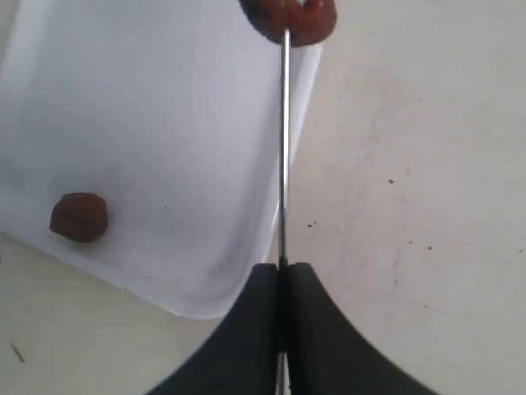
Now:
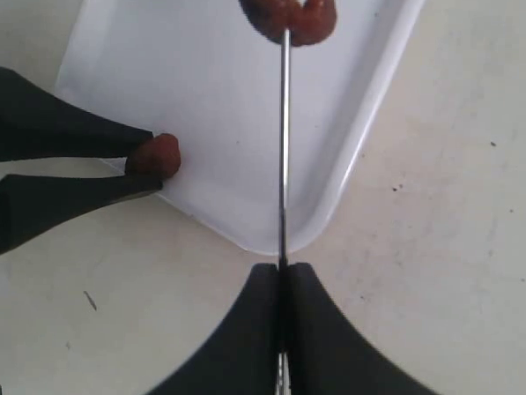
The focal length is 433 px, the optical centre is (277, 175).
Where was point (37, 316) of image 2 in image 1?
out of view
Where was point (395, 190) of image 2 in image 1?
[310, 226]
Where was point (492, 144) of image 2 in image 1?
[391, 181]
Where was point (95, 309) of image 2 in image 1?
[22, 362]
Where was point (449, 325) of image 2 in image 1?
hidden
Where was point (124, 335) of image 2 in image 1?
[53, 388]
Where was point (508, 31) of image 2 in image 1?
[399, 79]
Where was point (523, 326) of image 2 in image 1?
[427, 350]
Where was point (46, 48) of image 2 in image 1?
out of view
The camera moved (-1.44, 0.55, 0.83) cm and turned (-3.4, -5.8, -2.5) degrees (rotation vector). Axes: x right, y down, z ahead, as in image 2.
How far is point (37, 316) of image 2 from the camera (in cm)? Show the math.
In image 1: out of view, so can't triangulate
Depth ≈ 26.4 cm
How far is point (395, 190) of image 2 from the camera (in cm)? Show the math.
In image 1: (310, 226)
Lens distortion: small
Without the rotation = (310, 226) rotated by (3.4, 5.8, 2.5) degrees = (353, 203)
Shift in x = 353 - 395 = -42 px
Pixels from centre = 353 - 277 = 76 px
Depth = (focal length × move right - pixels from centre × move ahead) / shift = (433 × (-1.44) - 76 × 0.83) / (-42) = (-623.52 - 63.08) / (-42) = -686.6 / (-42) = 16.3 cm
